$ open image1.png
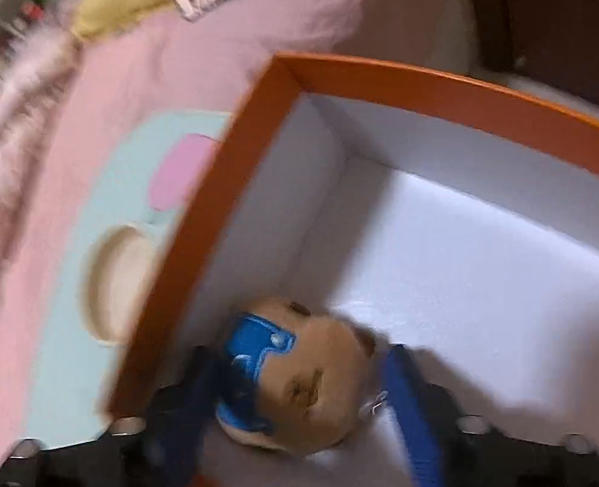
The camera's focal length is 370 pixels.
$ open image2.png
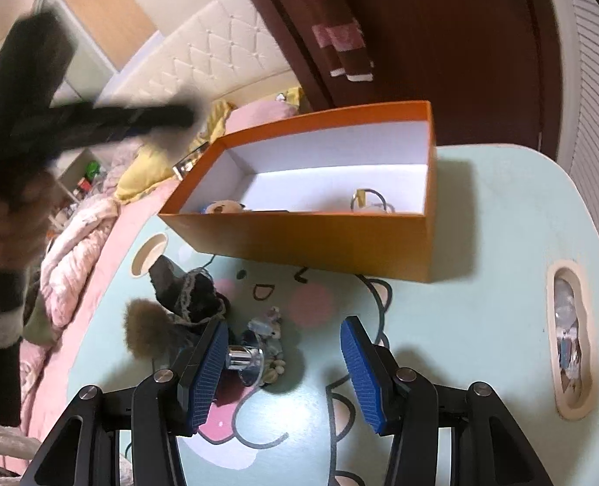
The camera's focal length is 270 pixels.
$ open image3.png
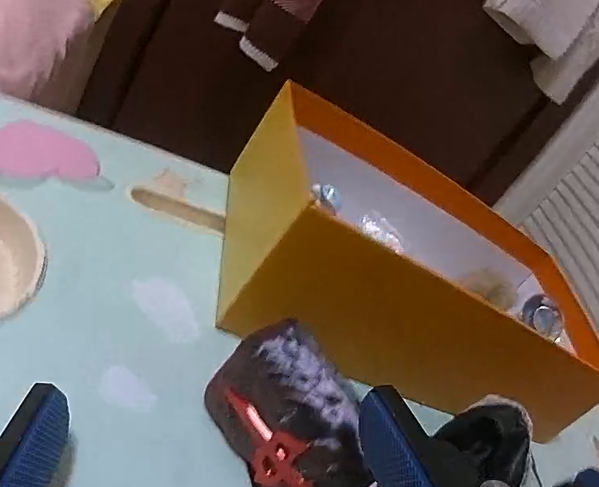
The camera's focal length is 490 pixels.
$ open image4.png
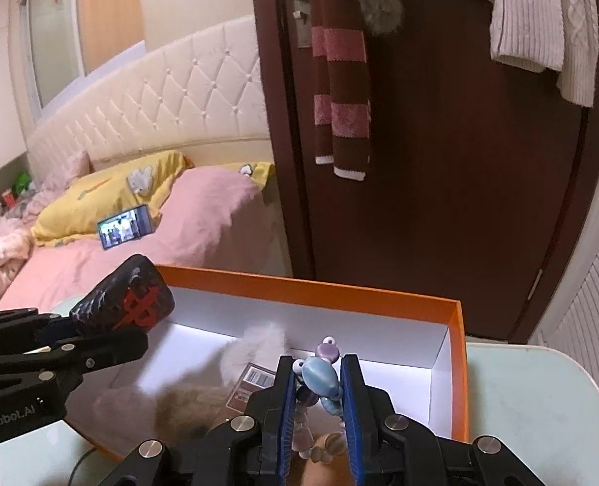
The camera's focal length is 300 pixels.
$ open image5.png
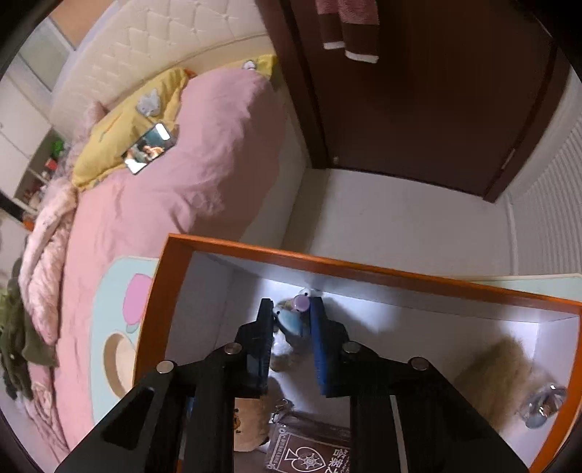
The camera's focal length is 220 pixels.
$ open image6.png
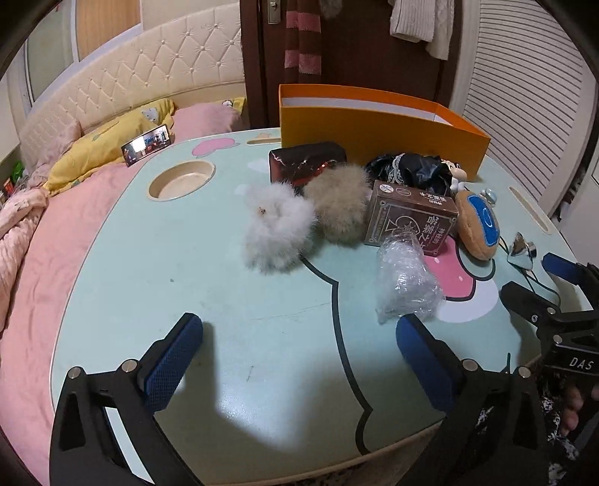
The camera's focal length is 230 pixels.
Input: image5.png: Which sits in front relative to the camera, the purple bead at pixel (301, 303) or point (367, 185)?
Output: The purple bead at pixel (301, 303).
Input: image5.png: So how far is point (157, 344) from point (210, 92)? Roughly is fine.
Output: 553 mm.
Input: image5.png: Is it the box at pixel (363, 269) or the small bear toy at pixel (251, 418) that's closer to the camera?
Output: The box.
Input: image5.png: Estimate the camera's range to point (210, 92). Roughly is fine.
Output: 424 mm.
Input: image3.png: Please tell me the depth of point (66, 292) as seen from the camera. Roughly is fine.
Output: 155 mm.
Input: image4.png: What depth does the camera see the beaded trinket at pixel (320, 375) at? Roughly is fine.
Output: 98 mm.
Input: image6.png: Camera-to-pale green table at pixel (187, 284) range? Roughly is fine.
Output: 132 mm.
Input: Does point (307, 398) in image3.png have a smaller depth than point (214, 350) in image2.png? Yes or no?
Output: No.
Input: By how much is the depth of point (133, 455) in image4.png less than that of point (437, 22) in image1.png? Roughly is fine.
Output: 482 mm.
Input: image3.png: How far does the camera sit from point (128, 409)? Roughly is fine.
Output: 139 mm.
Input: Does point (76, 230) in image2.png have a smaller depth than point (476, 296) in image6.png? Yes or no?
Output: No.
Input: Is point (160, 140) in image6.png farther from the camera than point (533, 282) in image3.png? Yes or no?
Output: Yes.
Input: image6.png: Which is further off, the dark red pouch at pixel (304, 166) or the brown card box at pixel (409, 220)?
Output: The dark red pouch.
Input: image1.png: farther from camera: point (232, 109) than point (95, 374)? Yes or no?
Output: Yes.
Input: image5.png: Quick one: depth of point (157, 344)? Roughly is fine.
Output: 93 mm.
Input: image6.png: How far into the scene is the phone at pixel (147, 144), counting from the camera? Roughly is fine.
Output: 509 mm.
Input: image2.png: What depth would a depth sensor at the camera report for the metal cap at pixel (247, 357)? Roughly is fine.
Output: 151 mm.
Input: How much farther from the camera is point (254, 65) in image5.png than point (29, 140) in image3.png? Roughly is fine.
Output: 240 mm.
